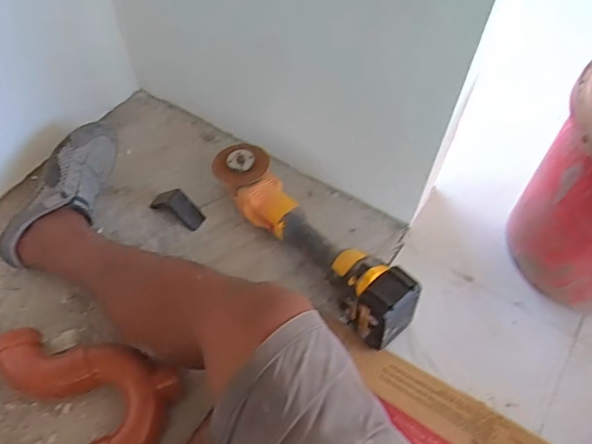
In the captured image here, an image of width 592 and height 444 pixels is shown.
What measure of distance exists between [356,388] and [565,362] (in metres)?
0.384

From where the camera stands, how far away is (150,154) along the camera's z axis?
2.823 feet

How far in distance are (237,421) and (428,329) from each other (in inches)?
14.23

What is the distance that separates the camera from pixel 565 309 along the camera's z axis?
73.8 cm

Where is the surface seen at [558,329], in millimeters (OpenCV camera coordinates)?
(390, 160, 715)

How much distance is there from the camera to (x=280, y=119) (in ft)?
2.729

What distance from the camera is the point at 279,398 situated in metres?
0.454

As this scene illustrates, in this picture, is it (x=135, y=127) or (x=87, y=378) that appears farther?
(x=135, y=127)

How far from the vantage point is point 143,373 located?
0.594 meters

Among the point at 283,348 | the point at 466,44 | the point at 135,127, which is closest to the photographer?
the point at 283,348

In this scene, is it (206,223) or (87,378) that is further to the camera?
(206,223)

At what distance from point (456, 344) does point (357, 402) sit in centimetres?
28.9

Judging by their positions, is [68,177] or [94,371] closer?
[94,371]

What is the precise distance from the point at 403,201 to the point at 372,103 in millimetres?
169

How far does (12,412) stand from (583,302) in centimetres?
83.3

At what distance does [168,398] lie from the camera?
595 millimetres

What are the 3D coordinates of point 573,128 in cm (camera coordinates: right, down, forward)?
(32.8, -11.0, 57.3)

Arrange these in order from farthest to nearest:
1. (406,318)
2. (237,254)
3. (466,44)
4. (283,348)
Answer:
(237,254), (406,318), (466,44), (283,348)

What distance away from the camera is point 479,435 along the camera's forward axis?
0.621m

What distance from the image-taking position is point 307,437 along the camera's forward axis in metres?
0.440

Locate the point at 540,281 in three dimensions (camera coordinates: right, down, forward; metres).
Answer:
(0.382, 0.094, 0.755)

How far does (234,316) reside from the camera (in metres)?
0.510

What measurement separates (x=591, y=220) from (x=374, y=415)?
0.375m
